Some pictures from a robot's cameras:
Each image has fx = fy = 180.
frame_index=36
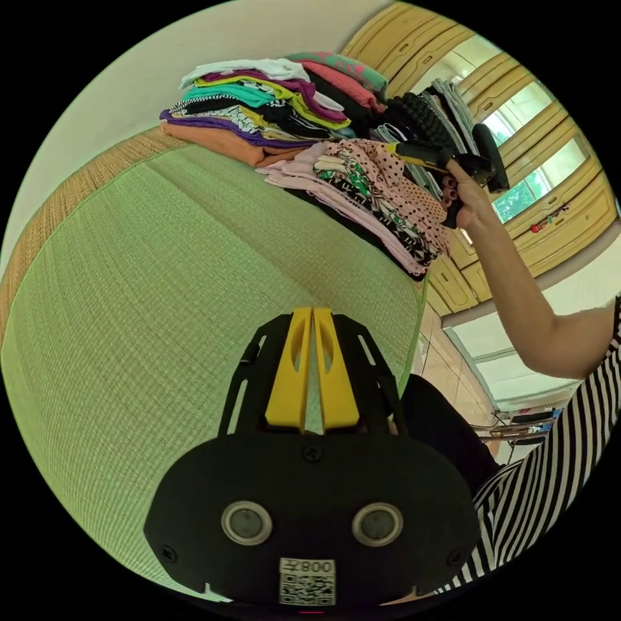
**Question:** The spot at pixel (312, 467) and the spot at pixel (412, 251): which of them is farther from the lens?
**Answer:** spot at pixel (412, 251)

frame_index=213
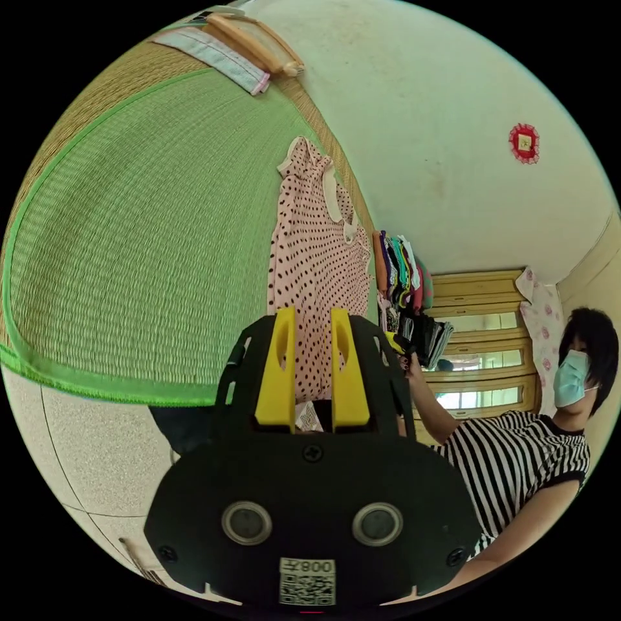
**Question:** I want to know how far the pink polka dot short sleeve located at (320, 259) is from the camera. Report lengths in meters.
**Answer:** 0.577

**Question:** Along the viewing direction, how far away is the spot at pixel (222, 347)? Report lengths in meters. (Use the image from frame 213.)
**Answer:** 0.260

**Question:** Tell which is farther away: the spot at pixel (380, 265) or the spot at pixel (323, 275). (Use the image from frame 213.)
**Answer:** spot at pixel (380, 265)

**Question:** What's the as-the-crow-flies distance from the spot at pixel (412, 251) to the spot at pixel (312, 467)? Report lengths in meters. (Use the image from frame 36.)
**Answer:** 0.627

